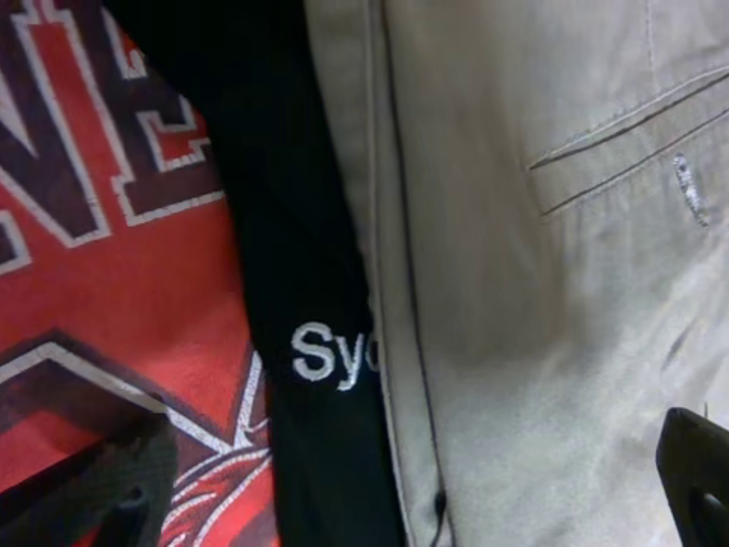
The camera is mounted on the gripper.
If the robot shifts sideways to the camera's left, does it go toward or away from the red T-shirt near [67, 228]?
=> toward
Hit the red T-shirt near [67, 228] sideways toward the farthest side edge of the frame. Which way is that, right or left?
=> right
